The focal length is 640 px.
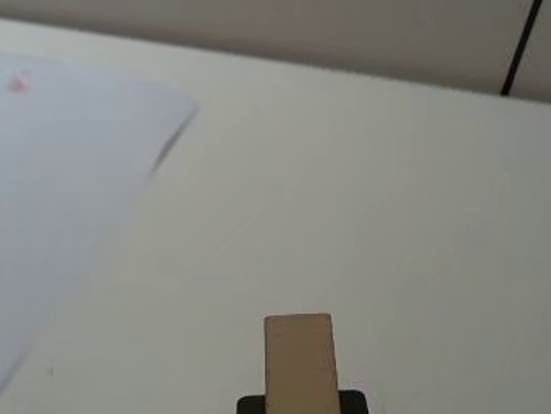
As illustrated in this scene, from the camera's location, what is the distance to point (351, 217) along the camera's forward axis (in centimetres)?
28.1

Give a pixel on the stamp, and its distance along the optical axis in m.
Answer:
[299, 385], 0.158 m

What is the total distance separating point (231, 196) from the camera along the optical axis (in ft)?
0.941

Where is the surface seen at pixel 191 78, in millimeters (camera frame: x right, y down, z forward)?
(-45, -68, 345)

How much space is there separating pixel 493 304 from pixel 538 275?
0.089 ft

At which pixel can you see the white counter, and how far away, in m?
(462, 235), 0.276 m

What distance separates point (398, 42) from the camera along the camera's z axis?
0.344 m

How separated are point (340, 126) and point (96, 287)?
0.144 m

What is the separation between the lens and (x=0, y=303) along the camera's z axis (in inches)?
9.60

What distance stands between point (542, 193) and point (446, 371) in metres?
0.111

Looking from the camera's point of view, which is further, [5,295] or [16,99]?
[16,99]

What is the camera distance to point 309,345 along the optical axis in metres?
0.165

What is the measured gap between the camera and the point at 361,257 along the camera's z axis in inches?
10.47

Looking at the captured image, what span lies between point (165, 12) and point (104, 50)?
0.133 feet

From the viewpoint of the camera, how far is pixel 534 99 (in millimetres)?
347

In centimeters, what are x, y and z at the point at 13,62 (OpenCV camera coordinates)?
(-14.1, -7.8, 34.9)

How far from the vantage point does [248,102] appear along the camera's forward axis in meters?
0.333

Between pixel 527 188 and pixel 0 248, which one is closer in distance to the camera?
pixel 0 248

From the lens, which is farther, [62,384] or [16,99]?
[16,99]
